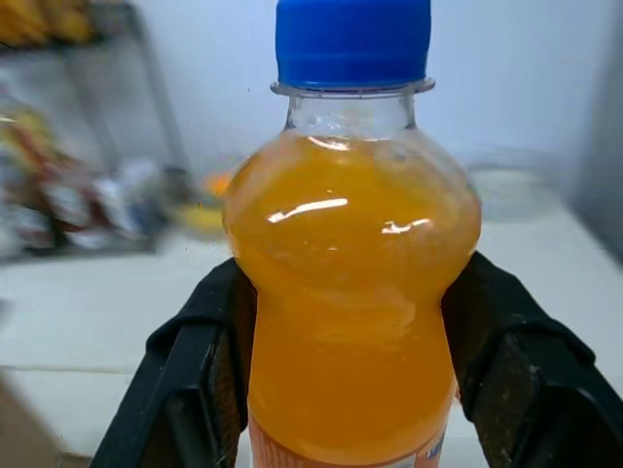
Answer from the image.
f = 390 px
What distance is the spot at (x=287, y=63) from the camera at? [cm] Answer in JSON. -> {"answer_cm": 7.1}
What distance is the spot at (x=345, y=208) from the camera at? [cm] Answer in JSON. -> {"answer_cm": 7.3}
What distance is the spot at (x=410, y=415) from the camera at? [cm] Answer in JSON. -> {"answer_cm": 9.0}
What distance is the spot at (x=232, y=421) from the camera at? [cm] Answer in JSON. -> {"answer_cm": 7.1}
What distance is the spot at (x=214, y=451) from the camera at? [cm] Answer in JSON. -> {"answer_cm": 6.4}
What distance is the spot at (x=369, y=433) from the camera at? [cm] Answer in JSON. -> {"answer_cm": 9.0}
